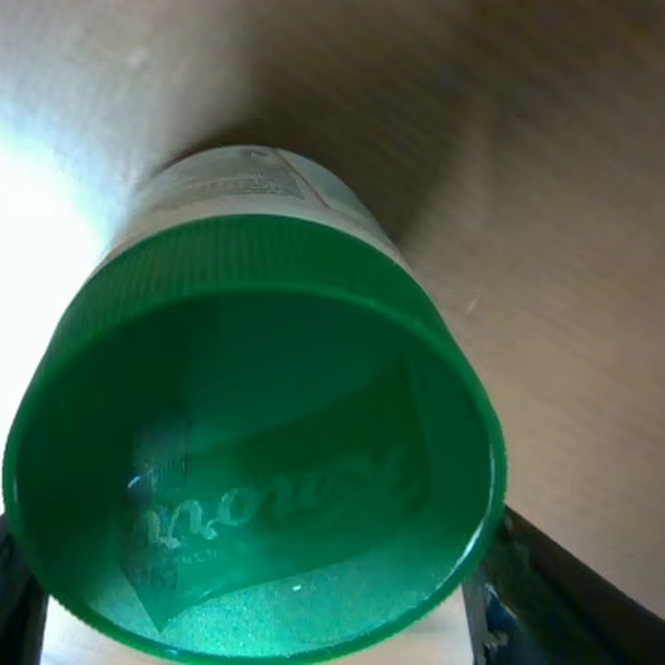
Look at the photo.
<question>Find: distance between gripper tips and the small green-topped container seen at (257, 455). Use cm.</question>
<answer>2.4 centimetres, roughly.</answer>
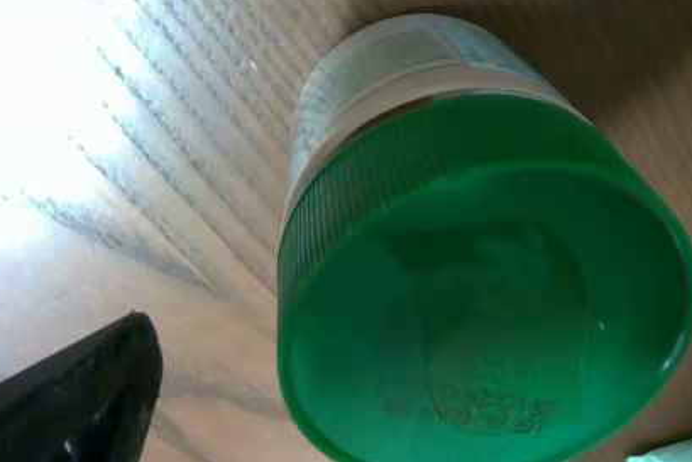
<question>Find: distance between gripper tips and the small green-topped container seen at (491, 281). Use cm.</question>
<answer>2.6 centimetres, roughly.</answer>
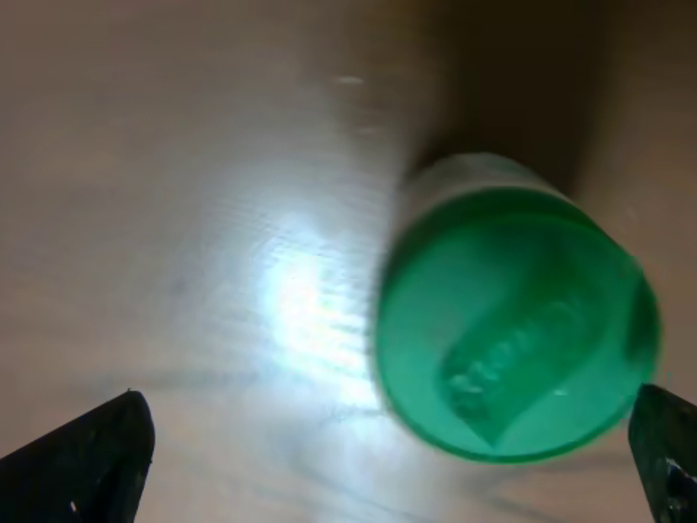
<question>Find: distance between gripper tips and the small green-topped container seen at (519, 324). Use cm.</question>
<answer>3.6 centimetres, roughly.</answer>
